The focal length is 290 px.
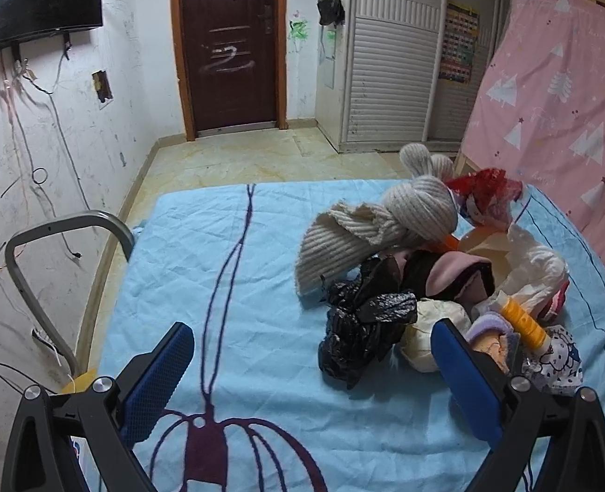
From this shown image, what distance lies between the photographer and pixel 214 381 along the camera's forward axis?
0.163 m

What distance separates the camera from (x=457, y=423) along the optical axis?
134 mm

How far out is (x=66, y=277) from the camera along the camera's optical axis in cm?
83.7

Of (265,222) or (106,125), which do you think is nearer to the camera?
(265,222)

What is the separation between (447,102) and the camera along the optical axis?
1.889m

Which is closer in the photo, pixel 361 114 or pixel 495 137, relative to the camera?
pixel 495 137

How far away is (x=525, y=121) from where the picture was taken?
1064 millimetres

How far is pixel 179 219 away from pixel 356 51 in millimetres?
1786

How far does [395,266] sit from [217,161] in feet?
6.523

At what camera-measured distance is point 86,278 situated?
992 mm

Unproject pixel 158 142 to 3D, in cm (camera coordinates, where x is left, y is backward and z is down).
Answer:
(126.1, -215.4, -89.6)

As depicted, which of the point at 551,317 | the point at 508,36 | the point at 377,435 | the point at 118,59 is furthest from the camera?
the point at 118,59

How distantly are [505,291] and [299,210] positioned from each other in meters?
0.205

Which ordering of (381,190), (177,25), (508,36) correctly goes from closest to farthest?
(381,190)
(508,36)
(177,25)

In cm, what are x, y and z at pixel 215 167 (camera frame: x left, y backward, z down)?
(60.2, -186.6, -53.9)

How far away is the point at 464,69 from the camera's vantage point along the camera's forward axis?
1.691m

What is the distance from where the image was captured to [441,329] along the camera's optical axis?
102 millimetres

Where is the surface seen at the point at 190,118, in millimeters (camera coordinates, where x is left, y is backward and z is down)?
(941, -2103, -1062)

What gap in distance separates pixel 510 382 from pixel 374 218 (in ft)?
0.515

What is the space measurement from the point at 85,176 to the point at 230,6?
1694mm

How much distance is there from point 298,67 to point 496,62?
5.000ft

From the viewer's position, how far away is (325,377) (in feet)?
0.546

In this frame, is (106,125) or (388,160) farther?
(388,160)
